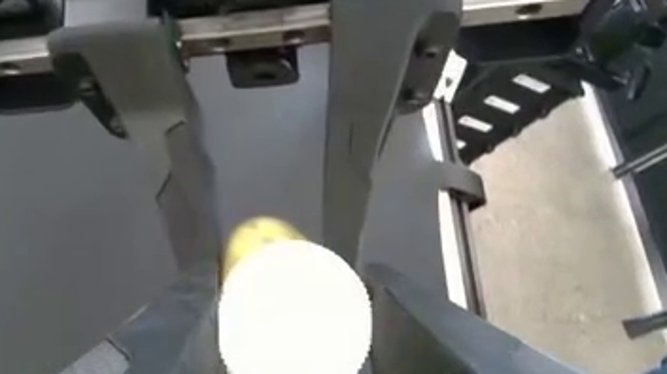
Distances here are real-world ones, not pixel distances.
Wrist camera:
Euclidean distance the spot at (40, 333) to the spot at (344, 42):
9.6 inches
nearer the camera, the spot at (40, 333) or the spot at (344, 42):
The spot at (344, 42)
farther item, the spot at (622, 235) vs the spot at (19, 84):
The spot at (622, 235)
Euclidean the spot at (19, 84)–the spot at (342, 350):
5.7 inches
